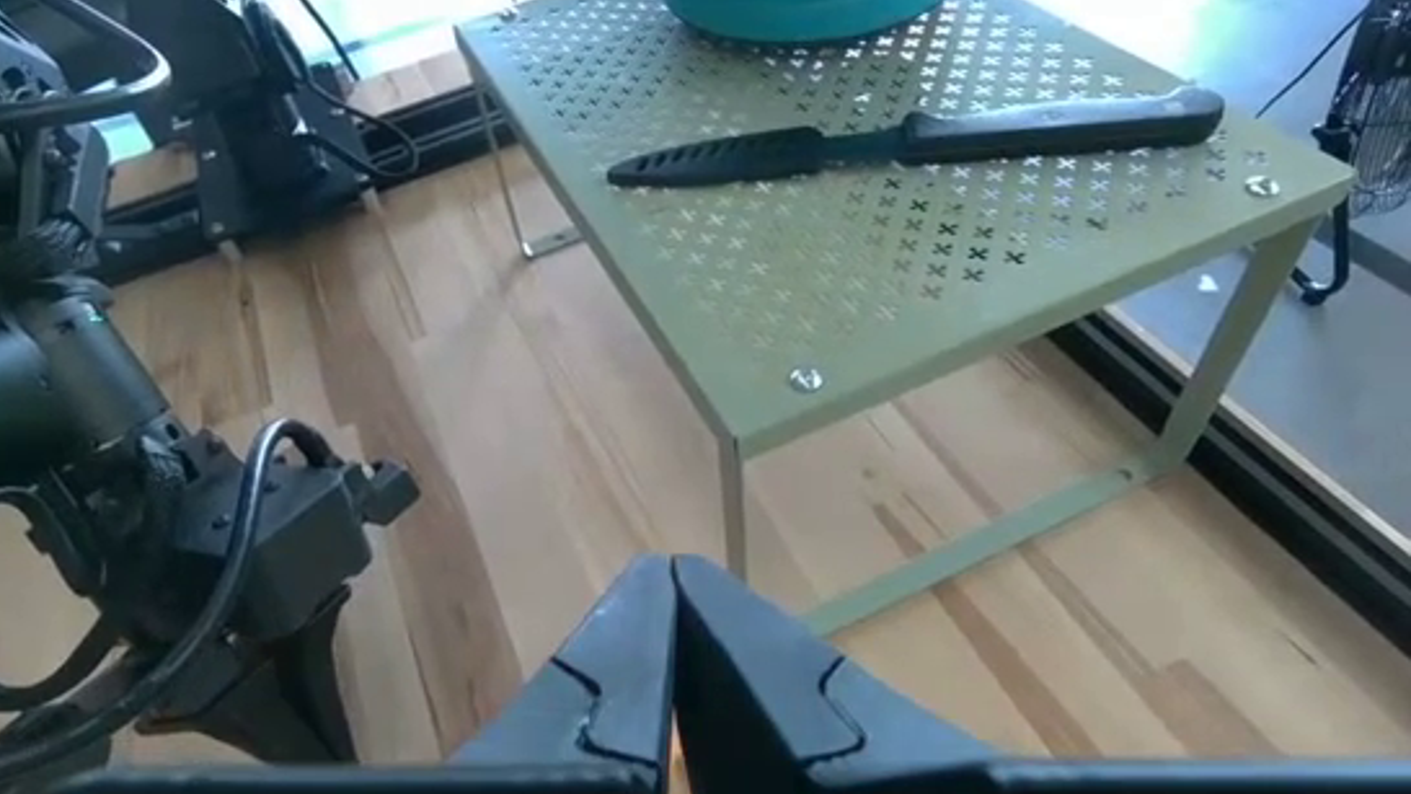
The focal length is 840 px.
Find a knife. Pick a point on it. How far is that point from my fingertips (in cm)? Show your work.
Where the fingertips would meet: at (681, 580), depth ≈ 10.9 cm
Knife: at (1068, 128), depth ≈ 29.7 cm
Ahead = object depth − fingertip depth = 29.7 − 10.9 = 18.8 cm
Right of the fingertips ≈ 15.7 cm
Down from the fingertips ≈ -13.0 cm
Total distance = √(ahead² + right² + down²) = √(18.8² + 15.7² + (-13.0)²) = 27.7 cm
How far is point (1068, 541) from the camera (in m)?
0.368
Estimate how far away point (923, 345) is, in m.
0.256
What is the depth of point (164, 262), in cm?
60.6
